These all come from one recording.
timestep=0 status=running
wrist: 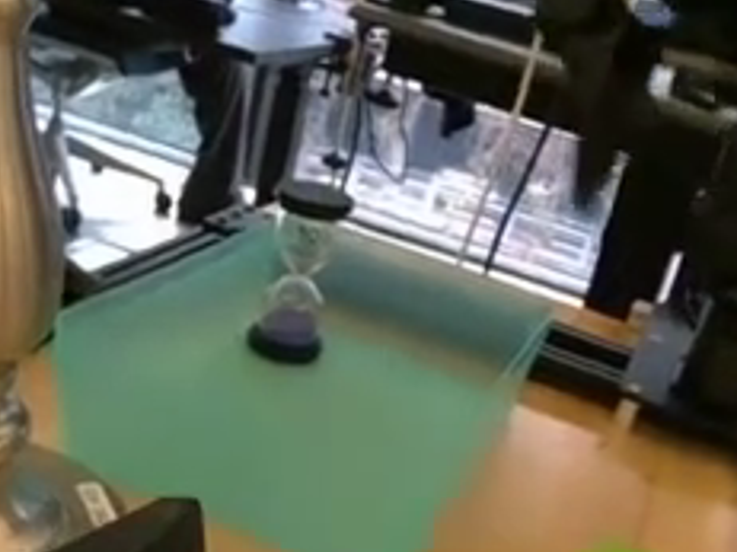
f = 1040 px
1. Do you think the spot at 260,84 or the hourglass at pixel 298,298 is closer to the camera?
Pretty sure it's the hourglass at pixel 298,298.
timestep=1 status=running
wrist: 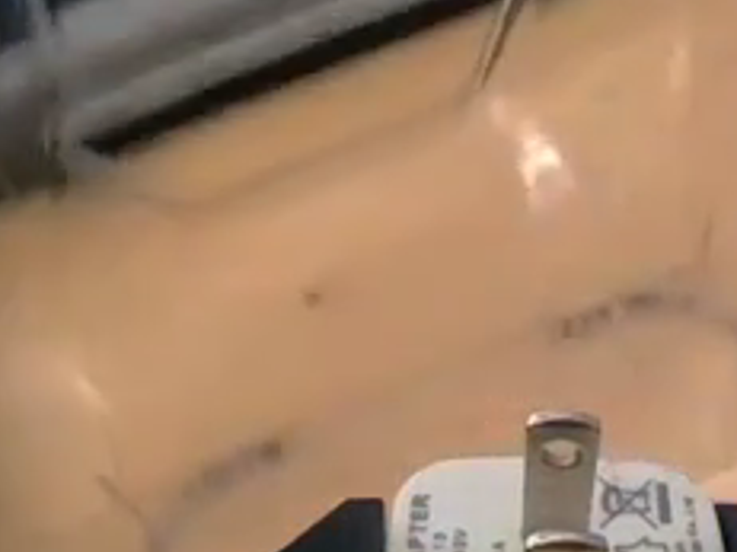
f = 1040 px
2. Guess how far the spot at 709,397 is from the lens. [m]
Estimated at 0.217 m.
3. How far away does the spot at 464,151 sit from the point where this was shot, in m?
Maybe 0.269 m.
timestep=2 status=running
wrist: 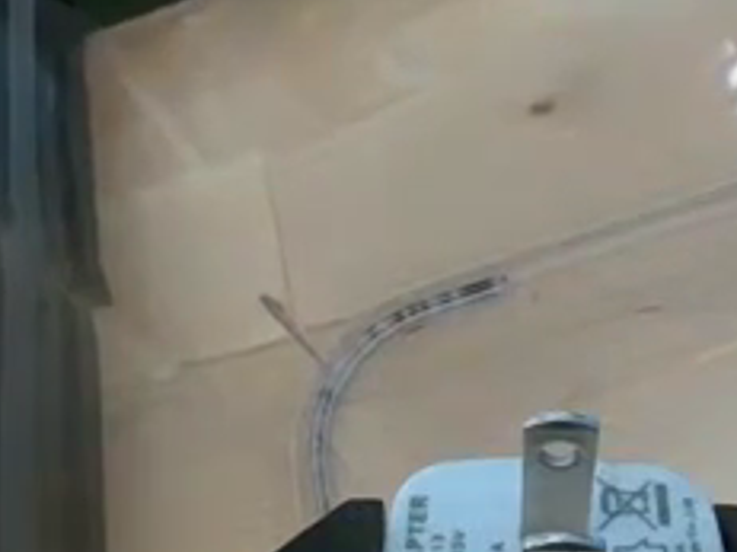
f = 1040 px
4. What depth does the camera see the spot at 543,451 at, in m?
0.086 m, roughly.
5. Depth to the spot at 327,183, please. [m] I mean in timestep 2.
The depth is 0.209 m.
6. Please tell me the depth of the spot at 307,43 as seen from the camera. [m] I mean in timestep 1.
Close to 0.292 m.
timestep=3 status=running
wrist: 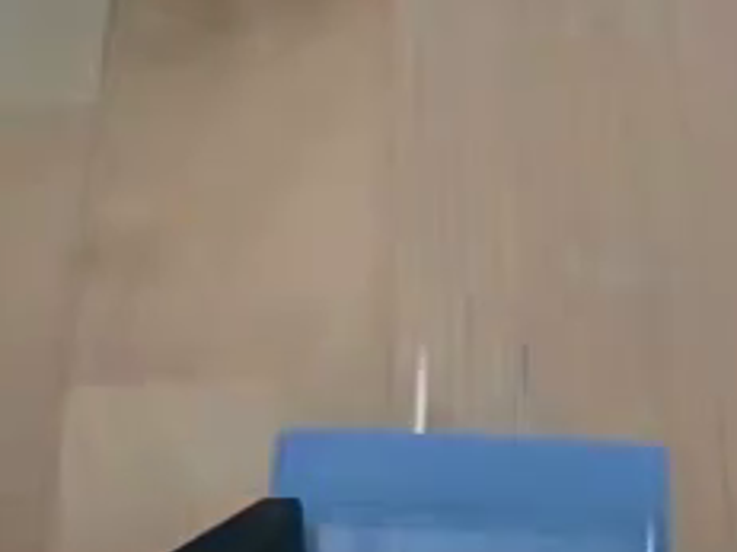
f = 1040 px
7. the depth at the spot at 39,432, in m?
Roughly 0.147 m from the viewpoint.
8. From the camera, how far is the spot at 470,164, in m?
Around 0.160 m.
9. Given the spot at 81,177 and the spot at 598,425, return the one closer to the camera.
Looks like the spot at 598,425.
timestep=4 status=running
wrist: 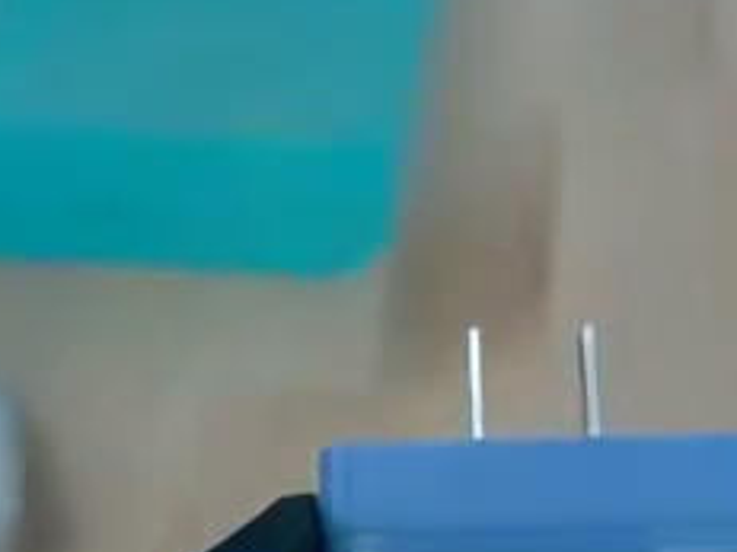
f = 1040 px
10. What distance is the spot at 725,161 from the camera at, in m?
Close to 0.327 m.
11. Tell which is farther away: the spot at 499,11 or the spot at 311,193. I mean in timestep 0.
That would be the spot at 499,11.
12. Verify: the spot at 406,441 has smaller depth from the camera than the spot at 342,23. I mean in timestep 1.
Yes.
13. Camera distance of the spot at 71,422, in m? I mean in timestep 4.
The spot at 71,422 sits about 0.299 m away.
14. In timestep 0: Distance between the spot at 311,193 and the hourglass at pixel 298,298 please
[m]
About 0.064 m apart.
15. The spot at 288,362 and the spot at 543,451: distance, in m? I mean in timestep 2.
The distance is about 0.108 m.
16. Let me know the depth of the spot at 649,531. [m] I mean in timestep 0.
0.534 m, roughly.
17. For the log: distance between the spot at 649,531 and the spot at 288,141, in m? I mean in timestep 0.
I'd say 2.011 m.
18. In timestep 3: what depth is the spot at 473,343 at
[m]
About 0.147 m from the camera.
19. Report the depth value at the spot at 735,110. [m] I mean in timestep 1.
Looks like 0.257 m.
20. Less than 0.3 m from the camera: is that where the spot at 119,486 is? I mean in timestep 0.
No.
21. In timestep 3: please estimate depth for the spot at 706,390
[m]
Roughly 0.141 m from the viewpoint.
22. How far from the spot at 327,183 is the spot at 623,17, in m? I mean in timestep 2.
Straight line: 0.067 m.
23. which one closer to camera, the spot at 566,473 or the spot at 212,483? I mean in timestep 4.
The spot at 566,473.
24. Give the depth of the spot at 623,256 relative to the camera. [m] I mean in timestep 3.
It's about 0.151 m away.
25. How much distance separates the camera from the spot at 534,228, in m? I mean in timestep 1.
That's 0.251 m.
